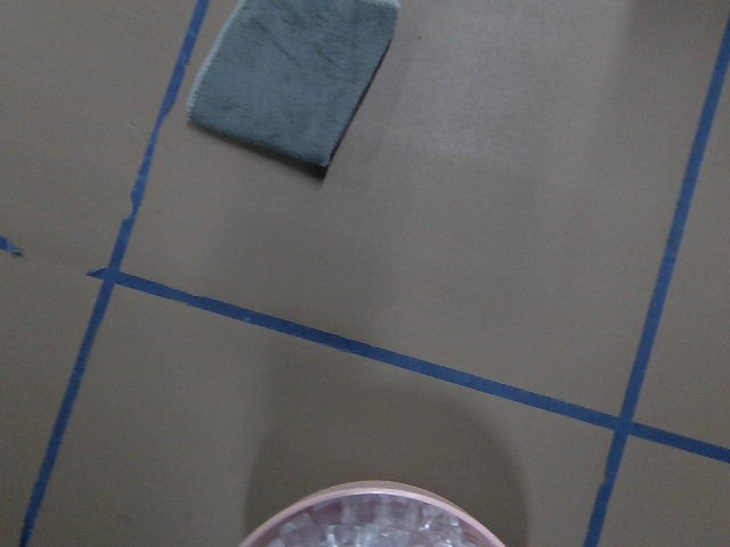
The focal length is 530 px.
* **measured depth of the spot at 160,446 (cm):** 40
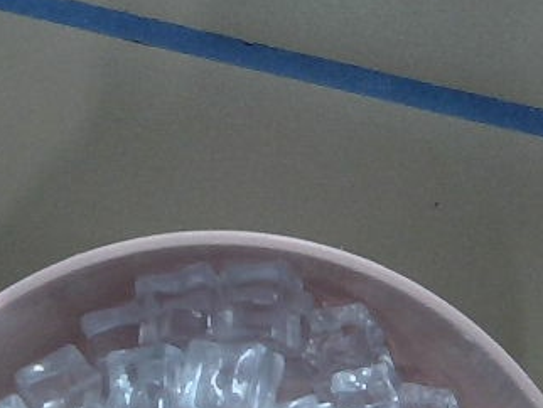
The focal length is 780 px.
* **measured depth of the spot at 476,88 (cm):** 29
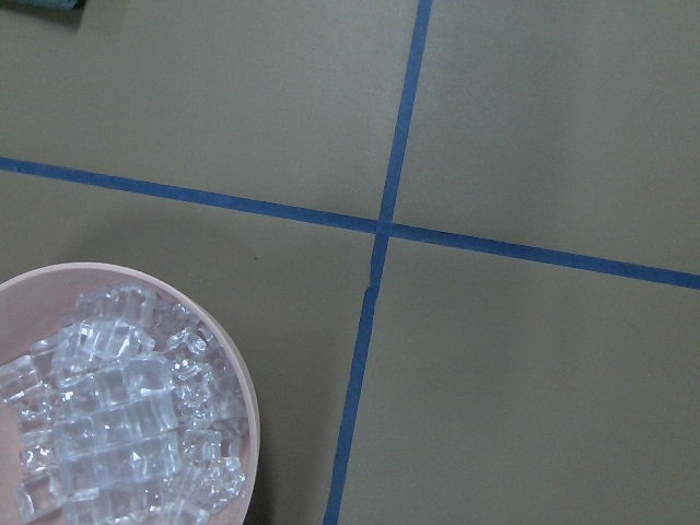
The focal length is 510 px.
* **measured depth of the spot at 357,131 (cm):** 38
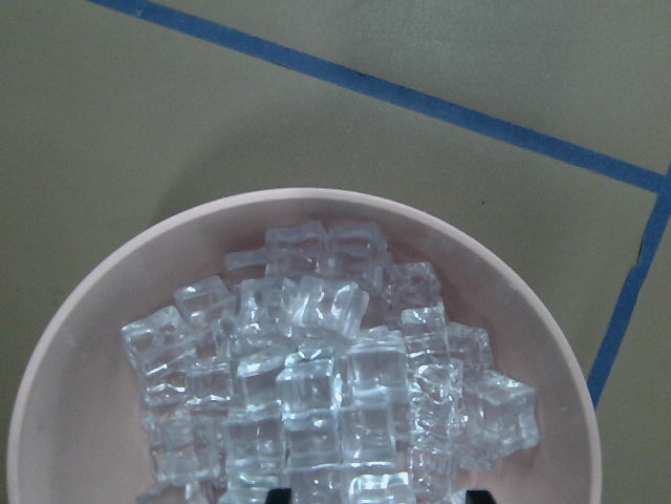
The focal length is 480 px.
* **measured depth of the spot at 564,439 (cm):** 17
